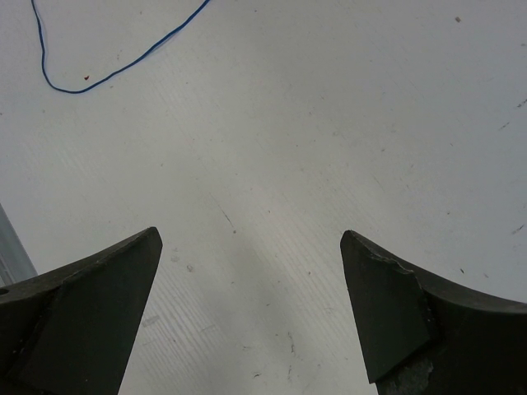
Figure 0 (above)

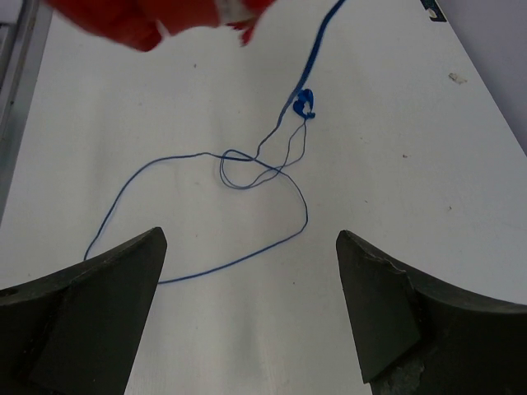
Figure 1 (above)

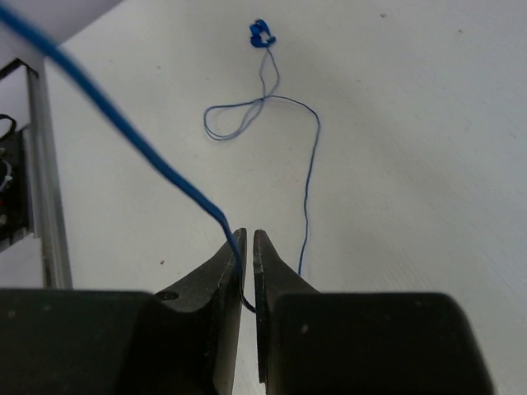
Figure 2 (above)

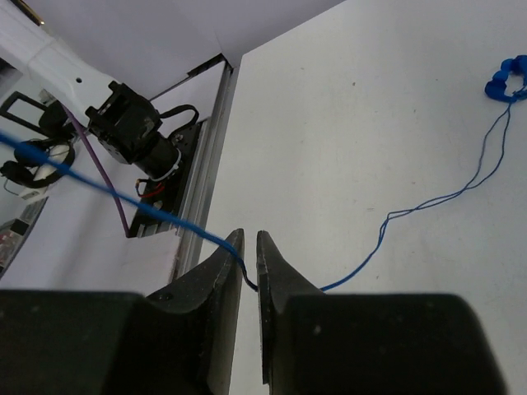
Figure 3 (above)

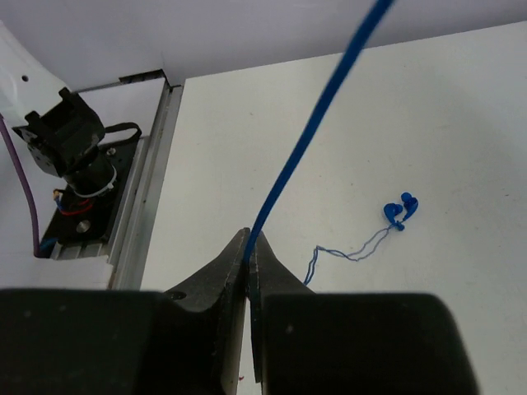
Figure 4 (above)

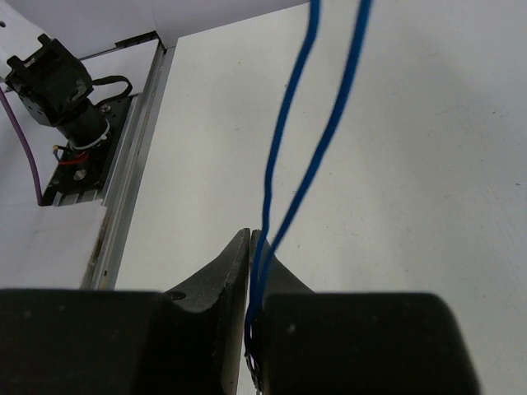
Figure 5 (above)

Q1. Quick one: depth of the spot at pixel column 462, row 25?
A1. Looks like 45.6 cm.

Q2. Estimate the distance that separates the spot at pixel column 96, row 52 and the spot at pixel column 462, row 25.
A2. Around 70.9 cm, point to point.

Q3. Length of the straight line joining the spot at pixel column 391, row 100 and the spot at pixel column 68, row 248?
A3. That's roughly 44.0 cm.

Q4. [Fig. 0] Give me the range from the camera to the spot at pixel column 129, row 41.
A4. Roughly 32.0 cm.

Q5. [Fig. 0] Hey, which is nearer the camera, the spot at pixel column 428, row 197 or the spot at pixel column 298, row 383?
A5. It looks like the spot at pixel column 298, row 383 is nearer.

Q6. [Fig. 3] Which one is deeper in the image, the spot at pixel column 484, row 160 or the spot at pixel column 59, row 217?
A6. The farther one is the spot at pixel column 59, row 217.

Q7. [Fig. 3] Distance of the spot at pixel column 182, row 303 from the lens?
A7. I'd estimate 6.8 cm.

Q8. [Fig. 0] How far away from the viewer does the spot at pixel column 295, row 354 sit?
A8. Estimated at 25.6 cm.

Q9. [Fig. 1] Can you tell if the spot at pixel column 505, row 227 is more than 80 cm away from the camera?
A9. no

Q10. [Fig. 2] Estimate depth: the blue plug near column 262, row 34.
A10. 45.0 cm, roughly.

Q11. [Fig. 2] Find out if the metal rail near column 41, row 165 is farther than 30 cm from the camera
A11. yes

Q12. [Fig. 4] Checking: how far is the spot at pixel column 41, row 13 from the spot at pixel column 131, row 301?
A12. I get 76.3 cm.

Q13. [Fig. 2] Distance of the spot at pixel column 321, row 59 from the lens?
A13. I'd say 39.6 cm.

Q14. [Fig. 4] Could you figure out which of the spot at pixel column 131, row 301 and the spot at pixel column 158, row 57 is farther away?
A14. The spot at pixel column 158, row 57 sits farther back.

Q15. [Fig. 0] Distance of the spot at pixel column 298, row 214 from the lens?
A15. Depth: 28.4 cm.

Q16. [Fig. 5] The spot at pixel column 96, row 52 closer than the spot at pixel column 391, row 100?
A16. no

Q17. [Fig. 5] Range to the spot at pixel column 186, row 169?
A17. Approximately 42.3 cm.

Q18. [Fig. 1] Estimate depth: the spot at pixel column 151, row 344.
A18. 30.3 cm from the camera.

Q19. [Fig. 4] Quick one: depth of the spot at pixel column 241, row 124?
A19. It's about 53.7 cm away.

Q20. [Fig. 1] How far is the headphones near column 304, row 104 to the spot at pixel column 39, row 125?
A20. It comes to 34.4 cm.

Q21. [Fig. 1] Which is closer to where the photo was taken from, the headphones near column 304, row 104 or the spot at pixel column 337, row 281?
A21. The spot at pixel column 337, row 281 is nearer.

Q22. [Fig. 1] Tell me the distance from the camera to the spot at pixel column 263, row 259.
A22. 35.6 cm or so.

